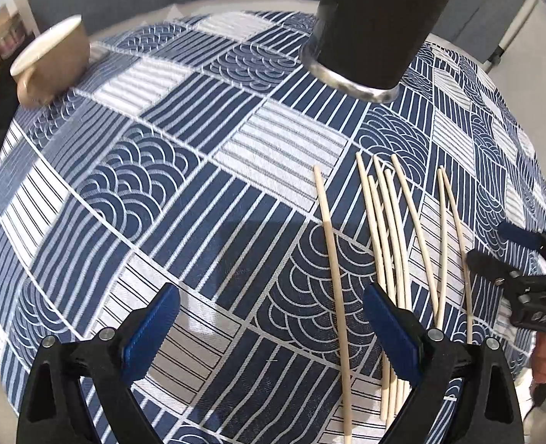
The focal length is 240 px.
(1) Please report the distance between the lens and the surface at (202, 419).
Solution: That's 96 millimetres.
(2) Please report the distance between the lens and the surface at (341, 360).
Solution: That's 118 millimetres.
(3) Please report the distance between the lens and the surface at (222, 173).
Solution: That's 145 millimetres.
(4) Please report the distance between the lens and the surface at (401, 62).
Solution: That's 155 millimetres.
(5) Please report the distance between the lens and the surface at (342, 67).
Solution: That's 174 millimetres.
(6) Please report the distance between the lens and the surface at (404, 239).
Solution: That's 147 millimetres.
